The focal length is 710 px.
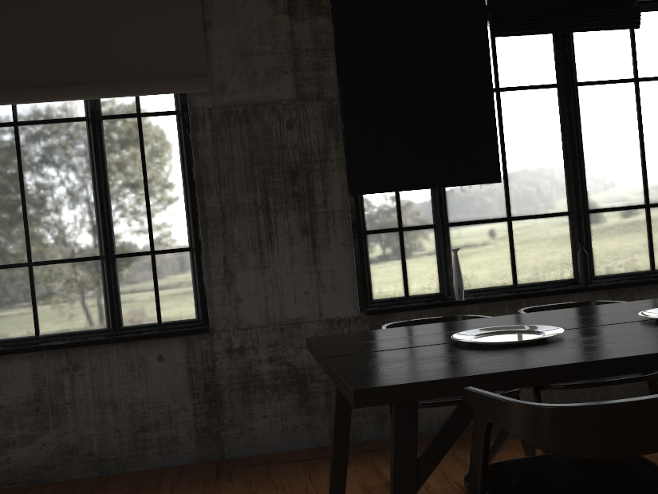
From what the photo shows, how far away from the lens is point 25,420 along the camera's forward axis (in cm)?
507

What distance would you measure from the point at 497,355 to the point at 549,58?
3577 mm

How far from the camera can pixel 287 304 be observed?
5.34m

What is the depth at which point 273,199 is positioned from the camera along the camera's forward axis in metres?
5.33

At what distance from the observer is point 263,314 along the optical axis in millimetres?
5316

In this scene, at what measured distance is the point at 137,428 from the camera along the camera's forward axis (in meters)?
5.18

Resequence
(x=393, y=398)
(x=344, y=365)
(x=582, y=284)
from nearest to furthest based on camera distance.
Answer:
(x=393, y=398), (x=344, y=365), (x=582, y=284)

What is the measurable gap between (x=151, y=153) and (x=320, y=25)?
1.60m

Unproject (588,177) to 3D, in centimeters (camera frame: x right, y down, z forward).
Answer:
(211, -56, 579)

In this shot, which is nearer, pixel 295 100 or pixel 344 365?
pixel 344 365

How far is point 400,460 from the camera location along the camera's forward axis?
265cm

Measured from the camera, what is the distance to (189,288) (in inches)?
210

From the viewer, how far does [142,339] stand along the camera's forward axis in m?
5.14

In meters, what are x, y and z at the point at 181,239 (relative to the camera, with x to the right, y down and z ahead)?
(-1.12, -0.06, 5.34)

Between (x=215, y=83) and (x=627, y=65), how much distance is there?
334 cm

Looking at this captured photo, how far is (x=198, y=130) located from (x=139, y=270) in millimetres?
1141

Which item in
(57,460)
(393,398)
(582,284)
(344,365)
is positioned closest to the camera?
(393,398)

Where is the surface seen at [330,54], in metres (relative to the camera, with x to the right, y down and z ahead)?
(0.01, -1.46, 5.40)

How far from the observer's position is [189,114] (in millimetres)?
5254

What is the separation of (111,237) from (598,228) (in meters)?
3.86

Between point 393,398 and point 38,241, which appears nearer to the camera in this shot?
point 393,398

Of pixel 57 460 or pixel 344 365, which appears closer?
pixel 344 365

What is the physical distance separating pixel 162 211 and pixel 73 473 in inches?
79.9
